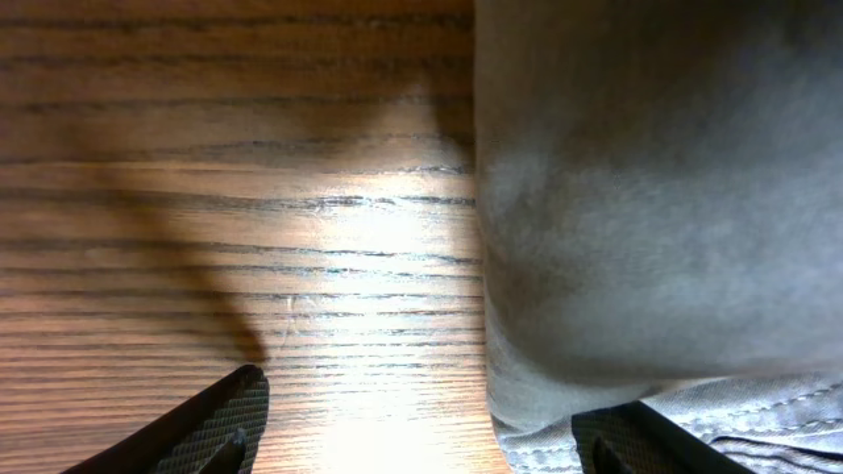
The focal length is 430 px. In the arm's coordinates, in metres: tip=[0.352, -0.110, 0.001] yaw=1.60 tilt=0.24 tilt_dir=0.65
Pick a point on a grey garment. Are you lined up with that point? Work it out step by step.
Grey garment: pixel (660, 113)
Going straight down, the gripper lands at: (413, 351)
Error right in the image ≈ 0.032 m
Error up in the image ≈ 0.063 m
Image right, in the arm's axes = (cos(yaw), sin(yaw)) = (cos(1.60), sin(1.60)) = (-0.029, 1.000)
Image up, in the arm's axes = (-sin(yaw), cos(yaw)) = (-1.000, -0.029)
Move = error right · image right + error up · image up = 0.032 · (-0.029, 1.000) + 0.063 · (-1.000, -0.029) = (-0.064, 0.030) m
Goal = tip + move = (0.352, -0.110) + (-0.064, 0.030) = (0.288, -0.080) m
Distance to move = √((-0.064)² + 0.030²) = 0.071 m
Lined up (within 0.02 m)? 0.071 ≥ 0.02, so no
